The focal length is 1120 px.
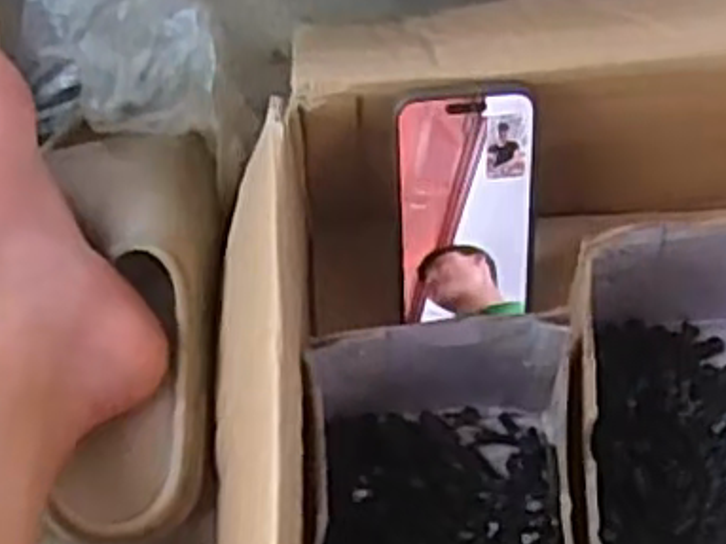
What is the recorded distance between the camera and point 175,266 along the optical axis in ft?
1.878

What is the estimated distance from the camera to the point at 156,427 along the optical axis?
1.884 feet

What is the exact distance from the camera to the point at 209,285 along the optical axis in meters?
0.594

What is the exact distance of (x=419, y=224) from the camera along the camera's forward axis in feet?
1.889

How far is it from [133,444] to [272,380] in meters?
0.130

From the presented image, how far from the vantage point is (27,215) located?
53.5cm

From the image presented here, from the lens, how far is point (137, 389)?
56.1cm

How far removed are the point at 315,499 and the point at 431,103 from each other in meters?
0.197

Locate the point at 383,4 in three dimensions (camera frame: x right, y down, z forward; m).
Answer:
(0.014, -0.174, 0.742)

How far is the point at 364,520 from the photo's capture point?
0.557 metres

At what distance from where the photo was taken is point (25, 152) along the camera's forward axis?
0.547m

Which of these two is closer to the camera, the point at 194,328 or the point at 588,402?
the point at 588,402

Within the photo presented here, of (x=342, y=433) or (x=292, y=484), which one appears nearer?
(x=292, y=484)

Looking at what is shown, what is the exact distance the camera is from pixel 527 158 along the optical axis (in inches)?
21.92

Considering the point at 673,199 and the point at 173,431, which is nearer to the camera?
the point at 173,431

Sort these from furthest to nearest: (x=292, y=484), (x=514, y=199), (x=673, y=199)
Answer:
(x=673, y=199), (x=514, y=199), (x=292, y=484)

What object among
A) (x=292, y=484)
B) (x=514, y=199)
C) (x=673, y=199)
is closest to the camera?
(x=292, y=484)

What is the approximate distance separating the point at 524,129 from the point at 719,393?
0.600 ft

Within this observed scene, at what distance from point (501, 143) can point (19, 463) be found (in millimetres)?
273

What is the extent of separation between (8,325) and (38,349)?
0.71 inches

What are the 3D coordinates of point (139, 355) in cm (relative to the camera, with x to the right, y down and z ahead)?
(-11.2, 4.2, 55.9)

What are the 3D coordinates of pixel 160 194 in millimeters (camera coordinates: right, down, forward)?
(-107, -41, 594)

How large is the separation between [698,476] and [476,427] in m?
0.118
